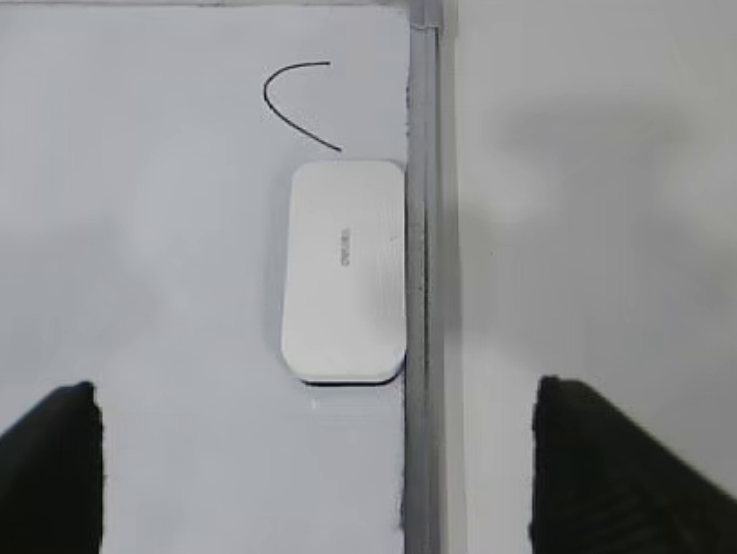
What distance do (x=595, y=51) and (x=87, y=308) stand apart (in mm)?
356

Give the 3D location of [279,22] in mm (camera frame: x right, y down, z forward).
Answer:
(-60, -172, 592)

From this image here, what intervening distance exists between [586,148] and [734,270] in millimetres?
109

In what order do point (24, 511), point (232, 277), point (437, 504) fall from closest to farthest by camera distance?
point (24, 511) < point (437, 504) < point (232, 277)

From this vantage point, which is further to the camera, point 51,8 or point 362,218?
point 51,8

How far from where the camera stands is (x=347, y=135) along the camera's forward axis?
0.536 meters

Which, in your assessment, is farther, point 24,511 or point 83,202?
point 83,202

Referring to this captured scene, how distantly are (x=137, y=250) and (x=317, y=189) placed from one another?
0.361 ft

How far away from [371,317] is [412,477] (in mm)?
79

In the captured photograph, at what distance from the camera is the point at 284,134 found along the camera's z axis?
0.539 m

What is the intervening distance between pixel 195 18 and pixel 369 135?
0.534 feet

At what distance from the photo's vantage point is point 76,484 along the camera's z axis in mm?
106

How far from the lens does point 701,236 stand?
1.636ft

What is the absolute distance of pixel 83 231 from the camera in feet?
1.655

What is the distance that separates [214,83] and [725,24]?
0.333m

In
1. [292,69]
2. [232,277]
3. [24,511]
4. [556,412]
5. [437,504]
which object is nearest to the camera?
[24,511]

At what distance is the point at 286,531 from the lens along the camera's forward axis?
1.342ft

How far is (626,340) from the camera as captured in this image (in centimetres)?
46.6

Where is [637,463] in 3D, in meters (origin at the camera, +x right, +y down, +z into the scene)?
(0.028, 0.020, 0.096)

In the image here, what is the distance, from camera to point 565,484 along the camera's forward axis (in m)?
0.108

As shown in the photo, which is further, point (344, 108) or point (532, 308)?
point (344, 108)

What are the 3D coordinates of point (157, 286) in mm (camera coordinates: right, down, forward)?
(-117, 6, 483)

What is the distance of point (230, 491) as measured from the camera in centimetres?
42.1
